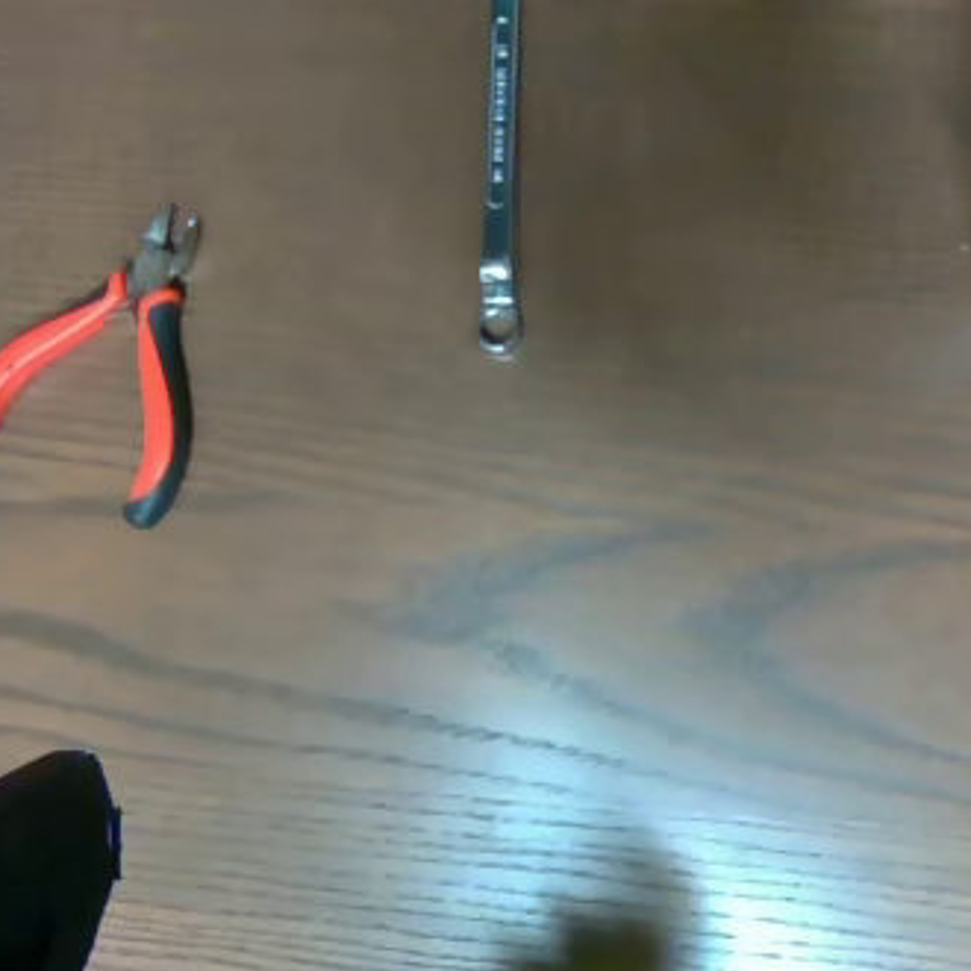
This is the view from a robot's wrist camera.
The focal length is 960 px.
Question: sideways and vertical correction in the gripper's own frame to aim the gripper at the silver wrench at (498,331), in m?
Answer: 0.03 left / 0.03 down

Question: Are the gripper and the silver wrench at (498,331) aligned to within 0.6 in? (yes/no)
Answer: no

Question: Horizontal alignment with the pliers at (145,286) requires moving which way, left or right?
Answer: left

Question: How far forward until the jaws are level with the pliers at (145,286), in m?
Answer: 0.26

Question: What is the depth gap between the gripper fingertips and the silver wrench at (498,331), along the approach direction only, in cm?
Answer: 24

